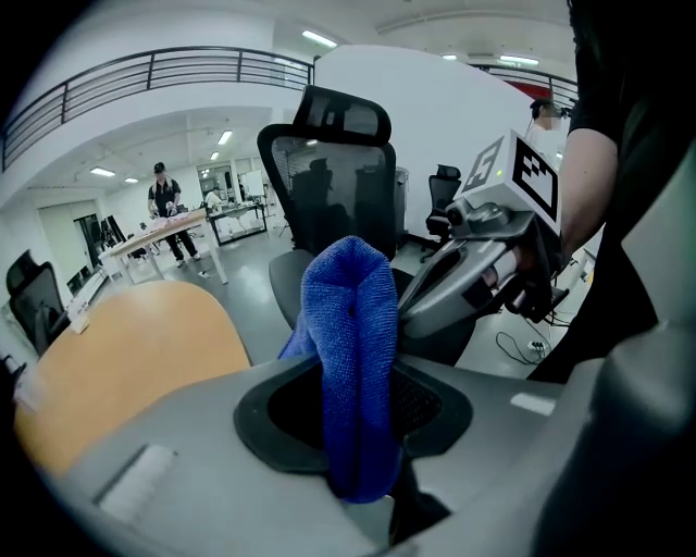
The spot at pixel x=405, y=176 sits 1.71 m from the camera.
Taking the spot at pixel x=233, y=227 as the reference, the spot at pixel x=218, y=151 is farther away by 0.76 m.
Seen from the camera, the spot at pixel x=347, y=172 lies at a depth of 0.51 m.
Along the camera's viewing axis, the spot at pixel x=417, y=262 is 1.90 m out.
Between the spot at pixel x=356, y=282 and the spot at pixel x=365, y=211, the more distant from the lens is the spot at pixel x=365, y=211.
